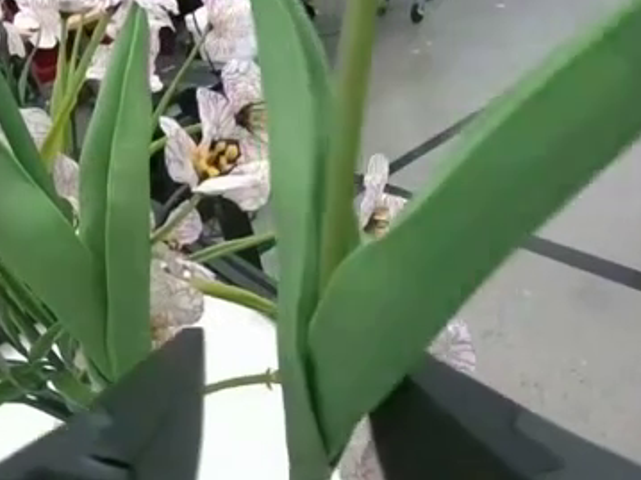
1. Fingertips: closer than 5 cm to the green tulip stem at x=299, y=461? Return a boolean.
True
